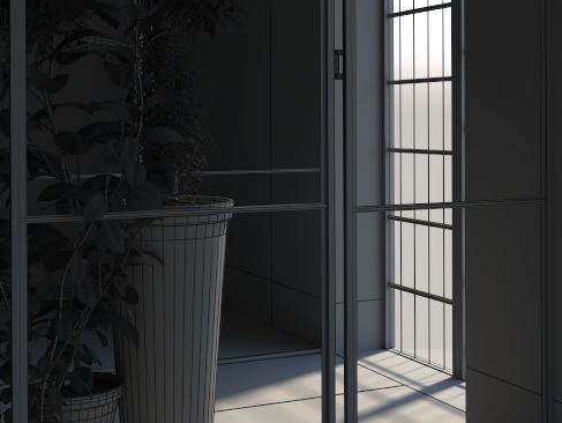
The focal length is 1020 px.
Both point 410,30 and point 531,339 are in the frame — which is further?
point 410,30

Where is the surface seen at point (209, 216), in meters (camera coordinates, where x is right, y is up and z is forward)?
(-0.29, -0.02, 4.26)

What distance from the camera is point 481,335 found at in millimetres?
4596

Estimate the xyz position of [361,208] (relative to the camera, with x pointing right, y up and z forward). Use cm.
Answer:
(30, 1, 375)

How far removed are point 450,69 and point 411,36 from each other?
0.48 metres

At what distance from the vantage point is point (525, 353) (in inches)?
169

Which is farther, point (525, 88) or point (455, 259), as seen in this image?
point (455, 259)

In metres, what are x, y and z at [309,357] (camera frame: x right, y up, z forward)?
(0.18, -0.88, 6.32)

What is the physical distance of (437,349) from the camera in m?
6.00

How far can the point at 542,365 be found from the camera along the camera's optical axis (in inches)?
163

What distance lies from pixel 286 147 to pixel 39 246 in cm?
311

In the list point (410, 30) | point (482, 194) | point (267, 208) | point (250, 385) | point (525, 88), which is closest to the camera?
point (267, 208)

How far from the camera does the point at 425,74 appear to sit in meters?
5.98

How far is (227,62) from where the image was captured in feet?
25.9

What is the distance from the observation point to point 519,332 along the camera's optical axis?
4335 millimetres

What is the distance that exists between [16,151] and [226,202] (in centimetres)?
127

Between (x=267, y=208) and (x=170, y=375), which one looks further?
(x=170, y=375)

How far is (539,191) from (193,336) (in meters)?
1.55

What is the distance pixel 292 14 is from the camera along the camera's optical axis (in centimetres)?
677

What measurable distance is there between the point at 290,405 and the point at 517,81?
2.07 meters

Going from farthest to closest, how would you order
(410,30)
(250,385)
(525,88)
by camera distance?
(410,30) > (250,385) > (525,88)

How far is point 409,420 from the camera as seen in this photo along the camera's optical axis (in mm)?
4997

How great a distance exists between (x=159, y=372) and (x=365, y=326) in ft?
7.90
